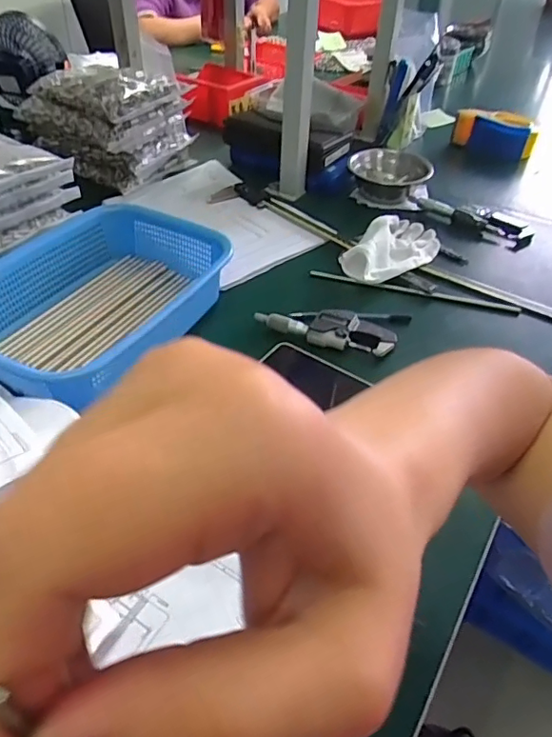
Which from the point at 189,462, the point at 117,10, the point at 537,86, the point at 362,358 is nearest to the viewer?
the point at 189,462

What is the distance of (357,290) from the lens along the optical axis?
0.67 meters

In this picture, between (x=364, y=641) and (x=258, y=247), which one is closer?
(x=364, y=641)

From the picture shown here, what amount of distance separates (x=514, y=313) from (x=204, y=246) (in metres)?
0.38

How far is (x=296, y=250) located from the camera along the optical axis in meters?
0.71

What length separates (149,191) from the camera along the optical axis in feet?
2.69

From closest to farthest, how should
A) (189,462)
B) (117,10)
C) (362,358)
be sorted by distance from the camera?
(189,462) < (362,358) < (117,10)

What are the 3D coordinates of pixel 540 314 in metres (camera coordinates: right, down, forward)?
(0.306, -0.062, 0.632)

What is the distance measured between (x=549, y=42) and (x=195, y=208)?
1533 mm

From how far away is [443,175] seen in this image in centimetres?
102.2

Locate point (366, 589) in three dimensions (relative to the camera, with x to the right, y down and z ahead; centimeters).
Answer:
(1.7, 4.0, 10.0)

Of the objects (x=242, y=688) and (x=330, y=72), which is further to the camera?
(x=330, y=72)

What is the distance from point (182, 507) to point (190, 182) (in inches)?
32.48

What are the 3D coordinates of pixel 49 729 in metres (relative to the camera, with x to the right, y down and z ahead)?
(-0.035, 0.055, 0.083)

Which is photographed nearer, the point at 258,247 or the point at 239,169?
the point at 258,247

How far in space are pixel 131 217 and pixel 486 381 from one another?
53.5 cm

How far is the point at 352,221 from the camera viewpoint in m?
0.86

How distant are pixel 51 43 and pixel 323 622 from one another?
39.67 inches

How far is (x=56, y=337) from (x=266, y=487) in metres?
0.56

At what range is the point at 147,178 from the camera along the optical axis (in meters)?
0.83

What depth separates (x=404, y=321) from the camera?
63.1cm

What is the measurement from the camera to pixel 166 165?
84.6cm

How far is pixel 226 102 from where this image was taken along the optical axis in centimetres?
97.3
